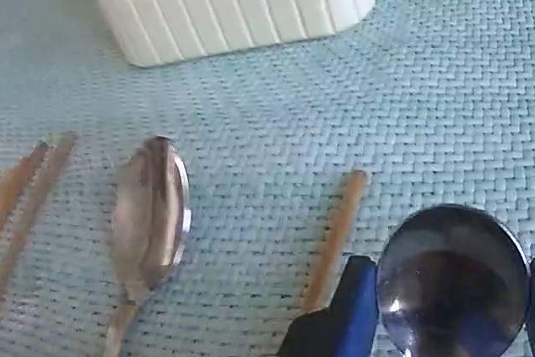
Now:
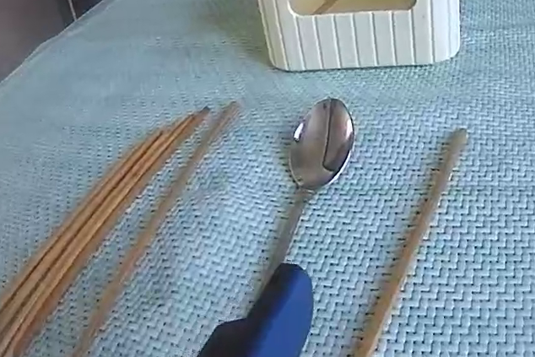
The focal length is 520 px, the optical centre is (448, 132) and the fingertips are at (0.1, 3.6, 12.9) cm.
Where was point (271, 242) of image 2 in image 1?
out of view
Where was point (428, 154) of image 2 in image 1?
[306, 220]
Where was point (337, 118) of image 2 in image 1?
[162, 173]
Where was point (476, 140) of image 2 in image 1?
[384, 187]
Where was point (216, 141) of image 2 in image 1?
[45, 202]
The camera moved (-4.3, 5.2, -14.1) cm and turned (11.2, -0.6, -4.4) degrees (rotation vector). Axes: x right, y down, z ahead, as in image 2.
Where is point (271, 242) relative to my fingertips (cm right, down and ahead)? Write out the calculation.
Match in image 1: out of view, so can't triangulate
Estimated depth ≈ 26.2 cm
Right of the camera ≈ -9.5 cm
Down from the camera ≈ 5.9 cm
Offset = (right, down, depth) - fingertips = (-9.5, 5.9, 26.2) - (0.1, 3.6, 12.9) = (-9.6, 2.3, 13.3) cm
Between the fingers? no
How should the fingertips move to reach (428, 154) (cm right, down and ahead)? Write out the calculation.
Match in image 1: (306, 220)
Lens distortion: small
Without the rotation = (306, 220) rotated by (-11.2, 0.6, 4.4) degrees = (294, 317)
Shift in y = 317 - 154 = 163 px
Pixels from centre = 317 - 132 = 185 px
Depth = (focal length * move down - pixels from centre * move ahead) / shift = (520 * 5.2 - 185 * (-14.1)) / 163 = (2704 - (-2608.5)) / 163 = 5312.5 / 163 = 32.6 cm
Right of the camera = (x - centre x) * depth / focal length = (428 - 448) * 32.6 / 520 = -1.3 cm
Down from the camera = (y - centre y) * depth / focal length = (154 - 132) * 32.6 / 520 = 1.4 cm
Offset = (right, down, depth) - fingertips = (-1.3, 1.4, 32.6) - (0.1, 3.6, 12.9) = (-1.4, -2.2, 19.7) cm
Between the fingers? no
